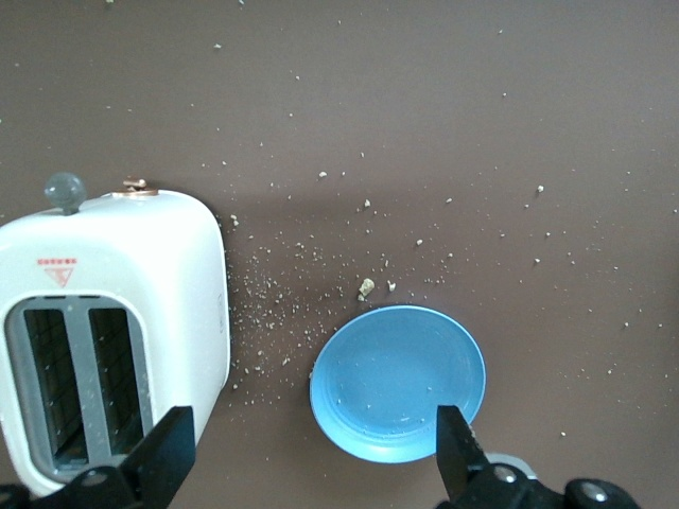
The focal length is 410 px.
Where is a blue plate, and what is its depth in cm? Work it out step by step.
Pixel: (401, 361)
Edges: (331, 438), (461, 327)
Apparent size = √((461 - 331)² + (438 - 327)²) = 171 px
Real size ≈ 19.6 cm
Depth = focal length × real size / apparent size = 410 × 19.6 / 171 = 47.0 cm
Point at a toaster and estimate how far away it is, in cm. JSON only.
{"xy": [114, 304], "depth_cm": 27.2}
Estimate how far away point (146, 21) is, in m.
0.371
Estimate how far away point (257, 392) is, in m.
0.475
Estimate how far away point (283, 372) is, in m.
0.471
